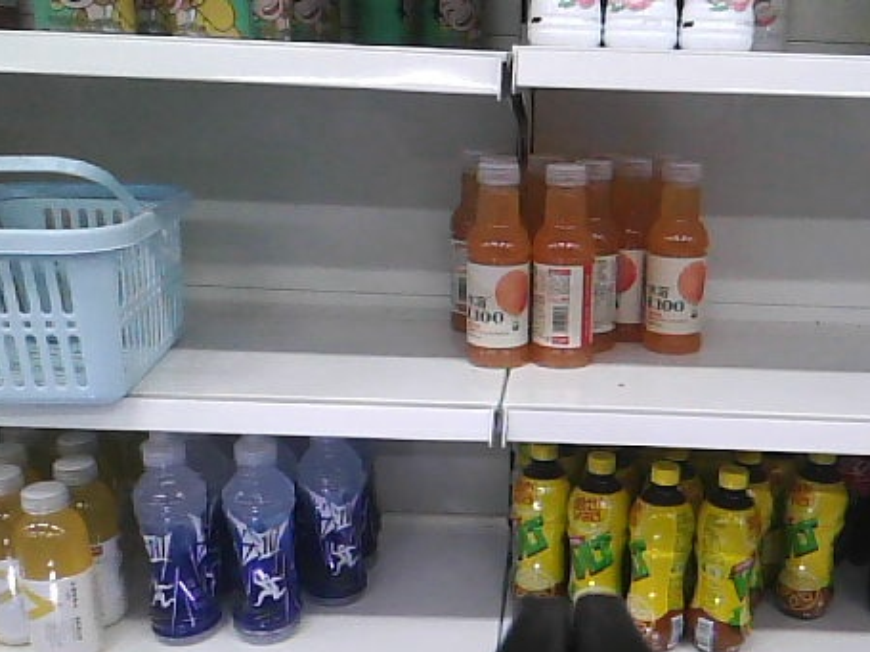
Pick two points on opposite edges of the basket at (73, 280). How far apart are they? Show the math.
Real span ≈ 19.8 cm
Edges: (73, 159), (73, 402)
Span in the image = 402 - 159 = 243 px
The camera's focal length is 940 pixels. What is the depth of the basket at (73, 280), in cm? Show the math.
Depth = focal length * real span / span in the image = 940 * 19.8 / 243 = 76.6 cm
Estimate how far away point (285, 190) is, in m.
1.118
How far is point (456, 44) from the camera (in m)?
0.980
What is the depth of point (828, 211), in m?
1.119
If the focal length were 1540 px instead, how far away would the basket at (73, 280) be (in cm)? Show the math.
Depth = focal length * real span / span in the image = 1540 * 19.8 / 243 = 125.5 cm
